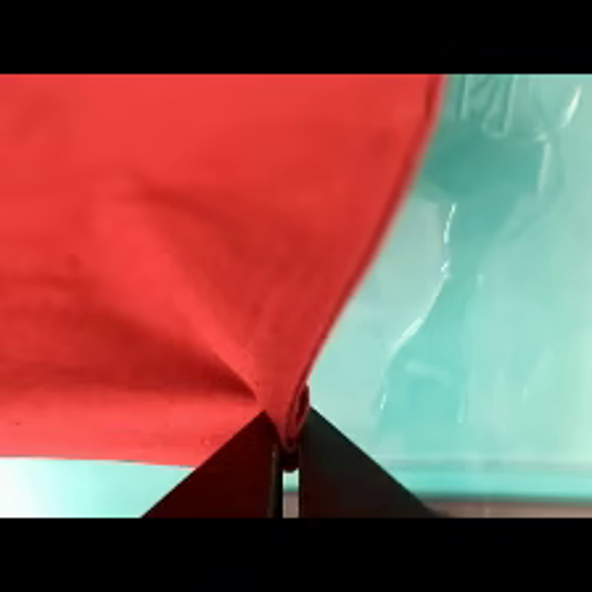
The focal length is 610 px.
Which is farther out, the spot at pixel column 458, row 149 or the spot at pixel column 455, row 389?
spot at pixel column 455, row 389

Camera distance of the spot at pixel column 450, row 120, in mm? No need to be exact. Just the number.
263

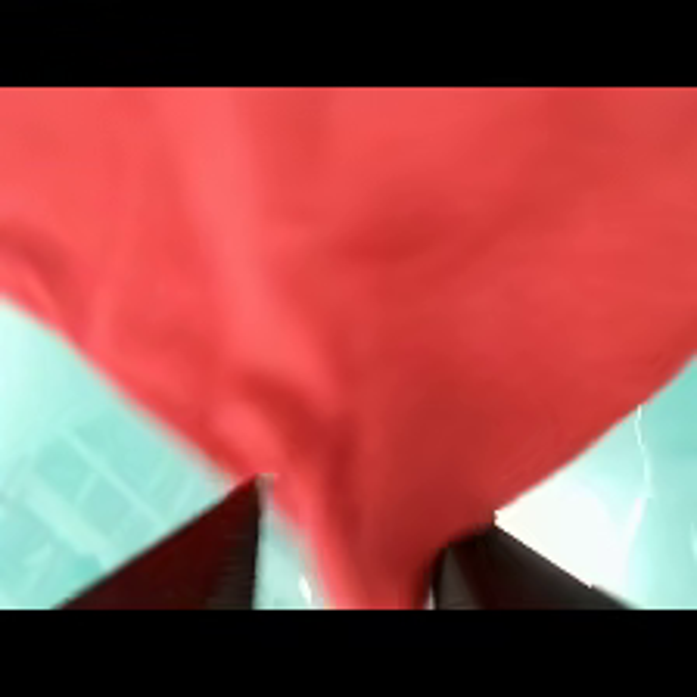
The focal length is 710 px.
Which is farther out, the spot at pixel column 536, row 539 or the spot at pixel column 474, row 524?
spot at pixel column 536, row 539

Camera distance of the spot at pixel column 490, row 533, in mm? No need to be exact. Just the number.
135

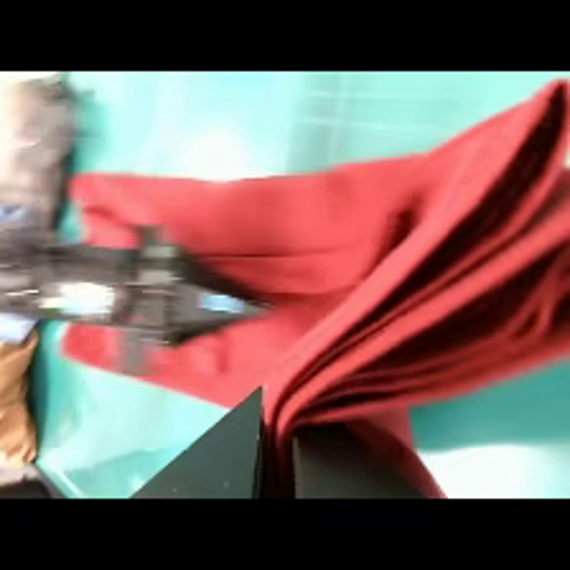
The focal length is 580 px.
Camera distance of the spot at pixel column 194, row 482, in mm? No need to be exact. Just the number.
110

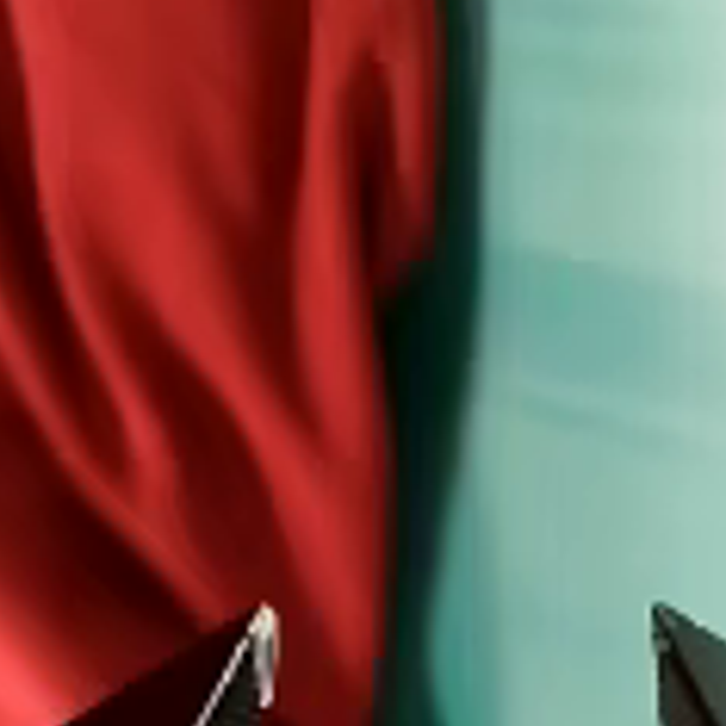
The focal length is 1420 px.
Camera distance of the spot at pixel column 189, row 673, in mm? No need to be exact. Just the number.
144

